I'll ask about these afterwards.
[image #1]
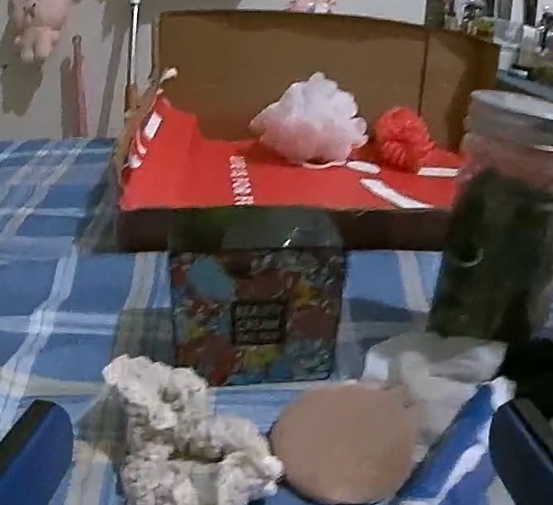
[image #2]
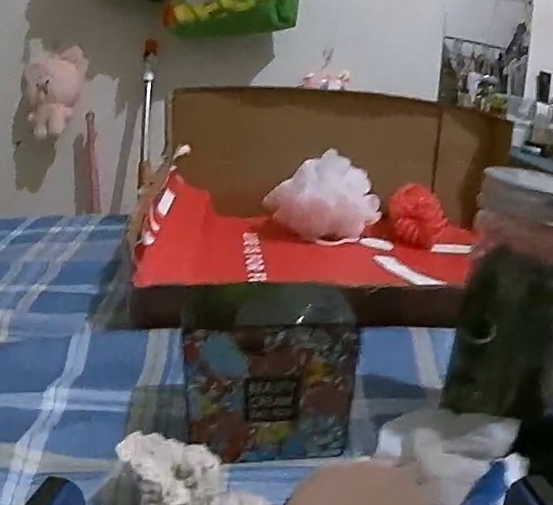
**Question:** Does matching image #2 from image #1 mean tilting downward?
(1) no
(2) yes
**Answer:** 1

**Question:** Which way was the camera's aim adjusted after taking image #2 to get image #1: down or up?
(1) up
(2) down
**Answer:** 2

